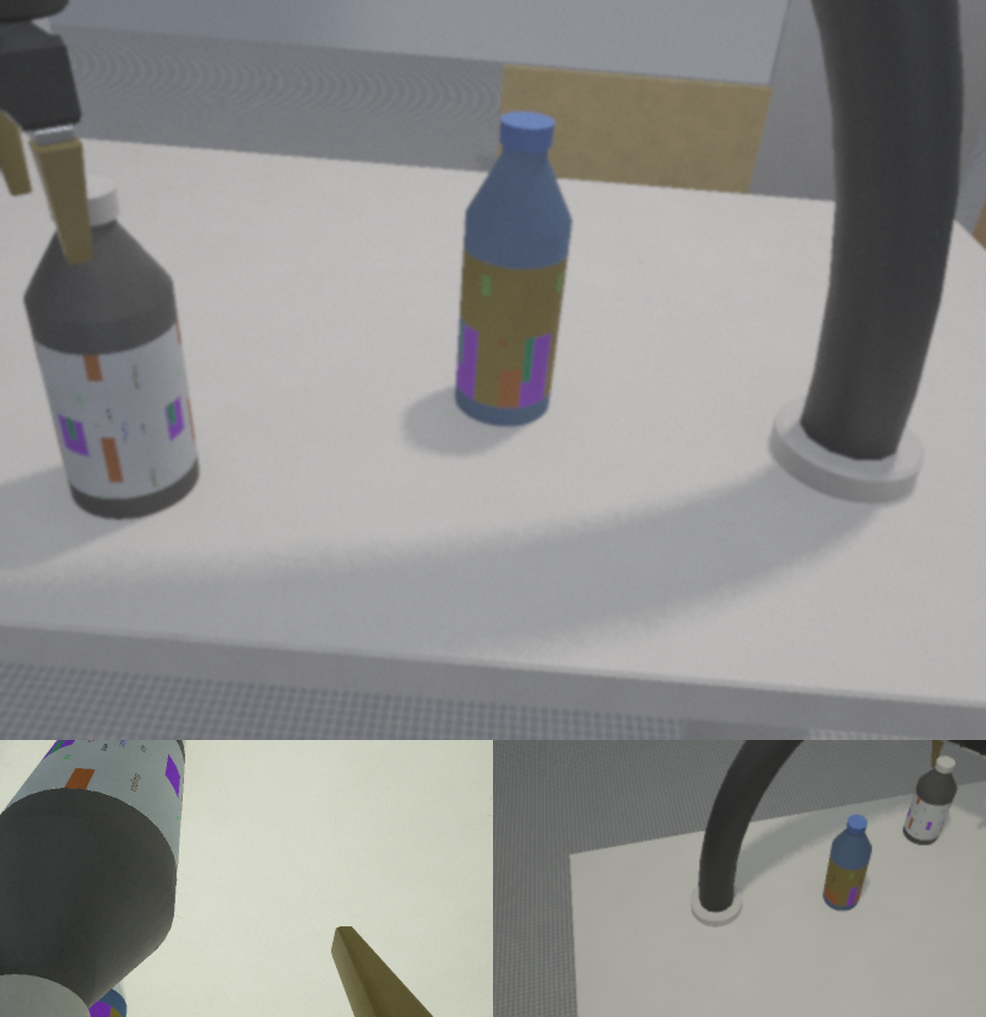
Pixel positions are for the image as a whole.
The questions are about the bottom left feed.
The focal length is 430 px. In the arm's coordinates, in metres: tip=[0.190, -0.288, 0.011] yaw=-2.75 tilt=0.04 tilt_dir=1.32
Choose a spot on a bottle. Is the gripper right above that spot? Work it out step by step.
Bottle: at (75, 878)
Where the gripper would land: (158, 888)
Gap right in the picture: about -0.021 m
Gap up in the picture: about 0.013 m
Picture right, in the arm's axes = (cos(yaw), sin(yaw)) = (cos(-2.75), sin(-2.75)) = (-0.924, -0.382)
Picture up, in the arm's axes = (-sin(yaw), cos(yaw)) = (0.382, -0.924)
Move = gap right * picture right + gap up * picture up = -0.021 * (-0.924, -0.382) + 0.013 * (0.382, -0.924) = (0.024, -0.004) m
New position = tip + move = (0.190, -0.288) + (0.024, -0.004) = (0.214, -0.292) m
Length of the move = sqrt(0.024^2 + (-0.004)^2) = 0.024 m
Lined up (within 0.02 m)? 0.024 >= 0.02, so no
